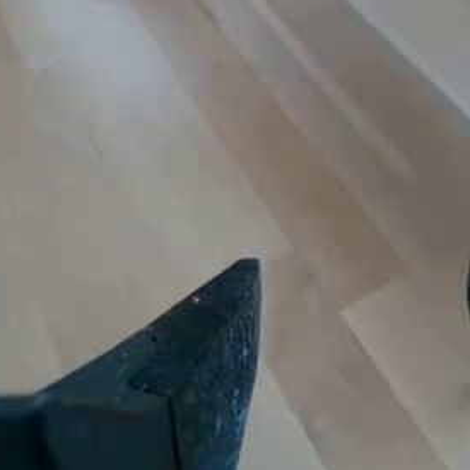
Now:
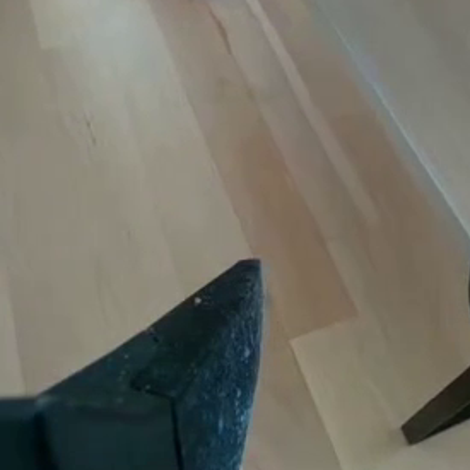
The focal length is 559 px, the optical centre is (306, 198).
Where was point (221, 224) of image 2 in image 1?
[246, 208]
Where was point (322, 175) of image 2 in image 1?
[340, 134]
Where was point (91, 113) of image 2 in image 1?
[92, 125]
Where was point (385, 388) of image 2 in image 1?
[454, 342]
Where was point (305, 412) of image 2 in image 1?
[373, 384]
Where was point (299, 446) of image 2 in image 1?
[375, 420]
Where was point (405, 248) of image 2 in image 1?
[445, 191]
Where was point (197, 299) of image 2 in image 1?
on the gripper
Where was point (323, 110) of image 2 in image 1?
[328, 68]
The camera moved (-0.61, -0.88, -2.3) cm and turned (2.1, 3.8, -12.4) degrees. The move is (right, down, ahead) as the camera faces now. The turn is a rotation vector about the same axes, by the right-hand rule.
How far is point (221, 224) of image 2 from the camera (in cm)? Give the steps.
Same point in image 1: (246, 208)
Lens distortion: small
Corrected for the turn = (246, 208) rotated by (-2.1, -3.8, 12.4) degrees = (205, 211)
Parallax in x = 205 − 221 = -16 px
Pixels from centre = 205 − 306 = -101 px
Depth = (focal length × move right − pixels from centre × move ahead) / parallax = (559 × (-0.61) − (-101) × (-2.3)) / (-16) = (-340.99 − 232.3) / (-16) = -573.29 / (-16) = 35.8 cm
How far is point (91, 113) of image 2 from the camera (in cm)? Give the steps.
Same point in image 1: (92, 125)
Lens distortion: small
Corrected for the turn = (92, 125) rotated by (-2.1, -3.8, 12.4) degrees = (69, 95)
Parallax in x = 69 − 91 = -22 px
Pixels from centre = 69 − 306 = -237 px
Depth = (focal length × move right − pixels from centre × move ahead) / parallax = (559 × (-0.61) − (-237) × (-2.3)) / (-22) = (-340.99 − 545.1) / (-22) = -886.09 / (-22) = 40.3 cm
